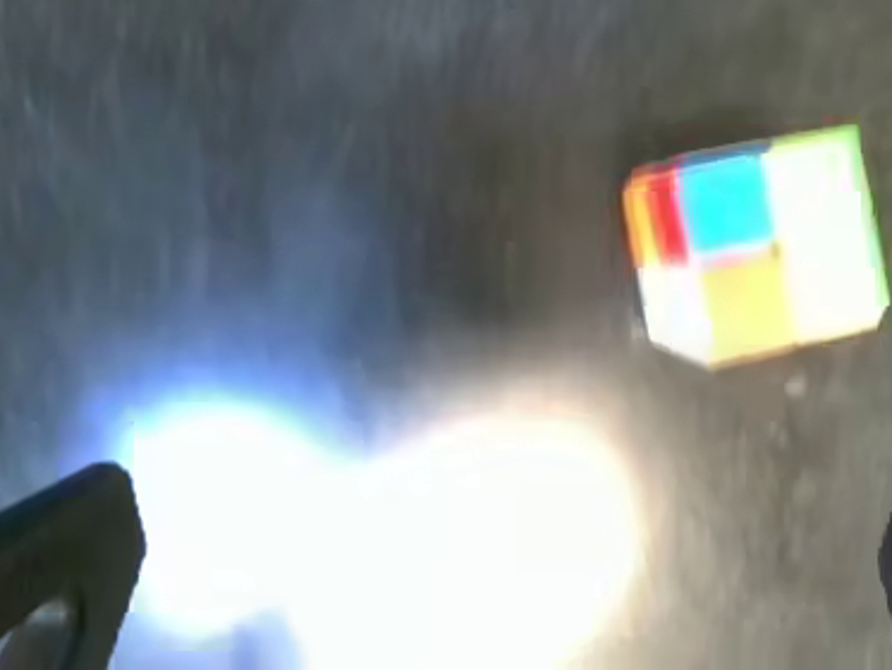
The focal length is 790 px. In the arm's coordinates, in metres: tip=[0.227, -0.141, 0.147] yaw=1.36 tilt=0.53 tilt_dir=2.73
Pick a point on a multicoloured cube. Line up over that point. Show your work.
Multicoloured cube: at (756, 250)
Where the gripper would land: (463, 354)
Error right in the image ≈ 0.073 m
Error up in the image ≈ 0.034 m
Image right, in the arm's axes = (cos(yaw), sin(yaw)) = (cos(1.36), sin(1.36)) = (0.209, 0.978)
Image up, in the arm's axes = (-sin(yaw), cos(yaw)) = (-0.978, 0.209)
Move = error right × image right + error up × image up = 0.073 × (0.209, 0.978) + 0.034 × (-0.978, 0.209) = (-0.018, 0.079) m
New position = tip + move = (0.227, -0.141) + (-0.018, 0.079) = (0.209, -0.062) m
Length of the move = √((-0.018)² + 0.079²) = 0.081 m
Lined up to begin with (within 0.02 m)? 0.081 ≥ 0.02, so no
